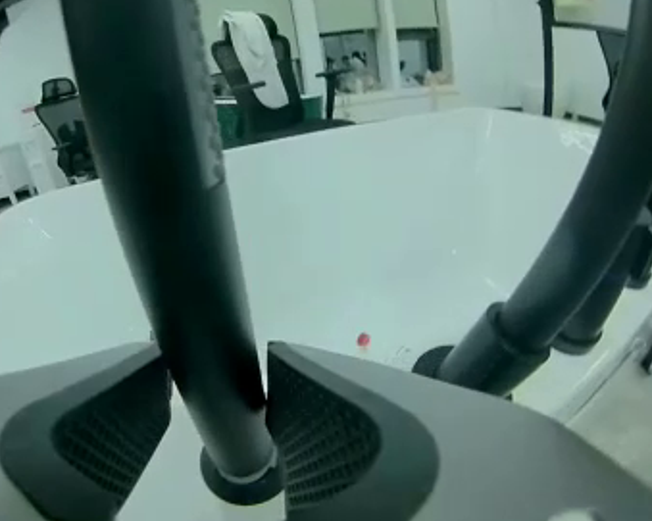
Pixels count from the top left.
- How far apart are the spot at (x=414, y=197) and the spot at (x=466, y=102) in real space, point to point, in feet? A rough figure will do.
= 12
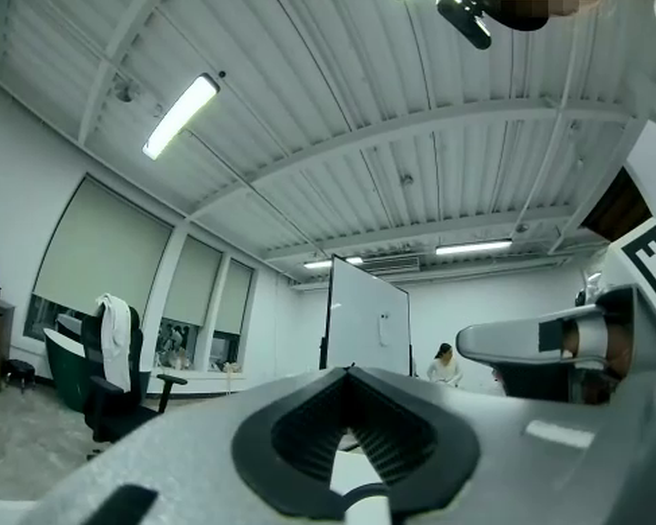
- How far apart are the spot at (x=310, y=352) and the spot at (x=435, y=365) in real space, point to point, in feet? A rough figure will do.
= 9
